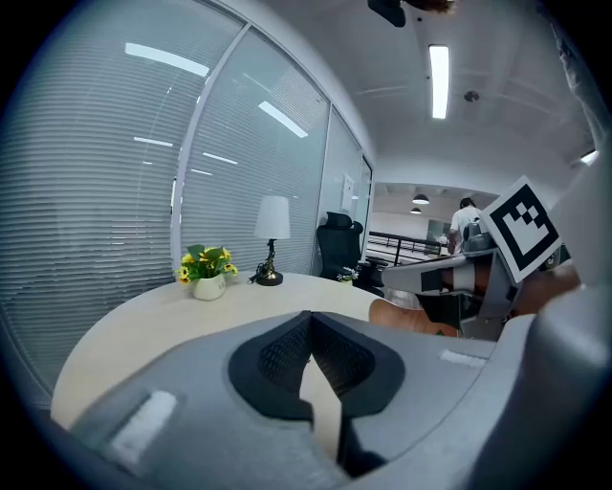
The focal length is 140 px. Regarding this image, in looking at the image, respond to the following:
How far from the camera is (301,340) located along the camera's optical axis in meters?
0.085

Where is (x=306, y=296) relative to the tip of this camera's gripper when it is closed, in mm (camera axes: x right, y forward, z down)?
(-12, 440, 159)

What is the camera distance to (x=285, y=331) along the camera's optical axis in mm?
73

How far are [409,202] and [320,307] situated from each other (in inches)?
175.50

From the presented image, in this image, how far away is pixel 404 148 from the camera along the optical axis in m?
2.393

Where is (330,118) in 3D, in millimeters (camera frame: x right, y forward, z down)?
(236, 1208, -1283)

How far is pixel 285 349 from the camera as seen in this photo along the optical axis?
69mm

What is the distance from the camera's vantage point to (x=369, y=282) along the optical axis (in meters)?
1.491

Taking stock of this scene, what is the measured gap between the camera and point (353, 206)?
6.752 feet

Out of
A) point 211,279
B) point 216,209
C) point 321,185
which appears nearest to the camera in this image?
point 211,279

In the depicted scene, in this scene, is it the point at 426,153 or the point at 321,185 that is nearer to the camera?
the point at 321,185

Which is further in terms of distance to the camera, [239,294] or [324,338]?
[239,294]

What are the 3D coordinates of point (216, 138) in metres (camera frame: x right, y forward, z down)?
(-0.439, 0.540, -0.505)

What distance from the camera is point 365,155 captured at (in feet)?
7.211

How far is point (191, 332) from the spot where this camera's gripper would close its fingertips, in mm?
369

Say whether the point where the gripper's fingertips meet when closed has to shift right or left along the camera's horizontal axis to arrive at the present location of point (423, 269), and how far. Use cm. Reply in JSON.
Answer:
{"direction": "right", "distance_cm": 10.2}

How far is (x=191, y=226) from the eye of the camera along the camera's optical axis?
556 mm

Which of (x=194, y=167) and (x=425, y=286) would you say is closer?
(x=425, y=286)

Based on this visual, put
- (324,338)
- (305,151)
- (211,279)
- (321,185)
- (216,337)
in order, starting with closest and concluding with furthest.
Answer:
(216,337) < (324,338) < (211,279) < (305,151) < (321,185)

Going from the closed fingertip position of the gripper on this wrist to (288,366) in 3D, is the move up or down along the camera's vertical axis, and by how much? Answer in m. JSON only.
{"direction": "down", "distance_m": 0.019}

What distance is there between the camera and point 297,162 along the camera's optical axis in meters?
1.007

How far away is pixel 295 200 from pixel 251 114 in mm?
640

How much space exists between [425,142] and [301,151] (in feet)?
9.892

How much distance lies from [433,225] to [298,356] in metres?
4.747

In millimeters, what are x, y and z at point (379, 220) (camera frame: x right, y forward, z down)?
(2202, 4145, -674)

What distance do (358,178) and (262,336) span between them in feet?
7.925

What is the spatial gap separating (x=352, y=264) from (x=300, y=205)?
3.274 feet
